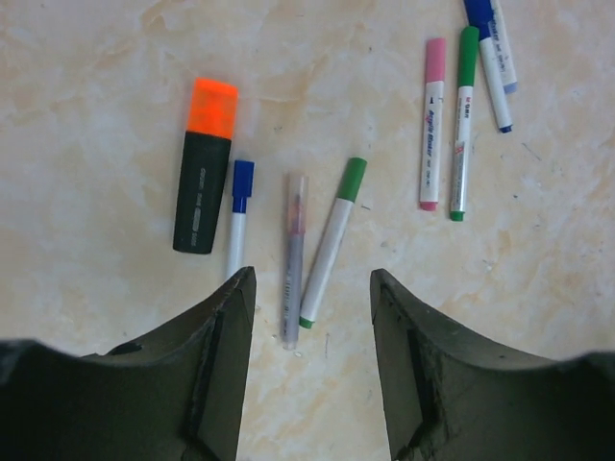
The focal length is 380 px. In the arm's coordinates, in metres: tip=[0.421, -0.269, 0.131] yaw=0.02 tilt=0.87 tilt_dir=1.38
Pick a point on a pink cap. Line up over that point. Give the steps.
Pink cap: at (435, 60)
Going straight down, the gripper lands at: (277, 255)
Offset right in the image: about 0.112 m
Offset up in the image: about 0.139 m
Image right, in the arm's axes = (cos(yaw), sin(yaw)) = (cos(0.02), sin(0.02)) = (1.000, 0.020)
Image up, in the arm's axes = (-sin(yaw), cos(yaw)) = (-0.020, 1.000)
Move = offset right * image right + offset up * image up = 0.112 * (1.000, 0.020) + 0.139 * (-0.020, 1.000) = (0.109, 0.141) m
Goal = tip + move = (0.421, -0.269) + (0.109, 0.141) = (0.530, -0.128) m
Length of the move = sqrt(0.109^2 + 0.141^2) = 0.178 m
Lined up already (within 0.02 m)? 0.178 >= 0.02, so no
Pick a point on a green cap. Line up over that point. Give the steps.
Green cap: at (354, 178)
Going straight down, the gripper lands at: (277, 255)
Offset right in the image: about 0.051 m
Offset up in the image: about 0.053 m
Image right, in the arm's axes = (cos(yaw), sin(yaw)) = (cos(0.02), sin(0.02)) = (1.000, 0.020)
Image up, in the arm's axes = (-sin(yaw), cos(yaw)) = (-0.020, 1.000)
Move = offset right * image right + offset up * image up = 0.051 * (1.000, 0.020) + 0.053 * (-0.020, 1.000) = (0.050, 0.054) m
Goal = tip + move = (0.421, -0.269) + (0.050, 0.054) = (0.471, -0.215) m
Length of the move = sqrt(0.050^2 + 0.054^2) = 0.074 m
Lined up already (within 0.02 m)? 0.074 >= 0.02, so no
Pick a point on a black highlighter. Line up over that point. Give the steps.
Black highlighter: at (197, 202)
Going straight down, the gripper lands at: (277, 255)
Offset right in the image: about -0.051 m
Offset up in the image: about 0.035 m
Image right, in the arm's axes = (cos(yaw), sin(yaw)) = (cos(0.02), sin(0.02)) = (1.000, 0.020)
Image up, in the arm's axes = (-sin(yaw), cos(yaw)) = (-0.020, 1.000)
Move = offset right * image right + offset up * image up = -0.051 * (1.000, 0.020) + 0.035 * (-0.020, 1.000) = (-0.052, 0.034) m
Goal = tip + move = (0.421, -0.269) + (-0.052, 0.034) = (0.369, -0.235) m
Length of the move = sqrt((-0.052)^2 + 0.034^2) = 0.062 m
Lined up already (within 0.02 m)? 0.062 >= 0.02, so no
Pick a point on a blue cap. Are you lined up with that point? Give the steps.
Blue cap: at (243, 183)
Going straight down, the gripper lands at: (277, 255)
Offset right in the image: about -0.023 m
Offset up in the image: about 0.047 m
Image right, in the arm's axes = (cos(yaw), sin(yaw)) = (cos(0.02), sin(0.02)) = (1.000, 0.020)
Image up, in the arm's axes = (-sin(yaw), cos(yaw)) = (-0.020, 1.000)
Move = offset right * image right + offset up * image up = -0.023 * (1.000, 0.020) + 0.047 * (-0.020, 1.000) = (-0.024, 0.047) m
Goal = tip + move = (0.421, -0.269) + (-0.024, 0.047) = (0.397, -0.222) m
Length of the move = sqrt((-0.024)^2 + 0.047^2) = 0.053 m
Lined up (within 0.02 m)? 0.053 >= 0.02, so no
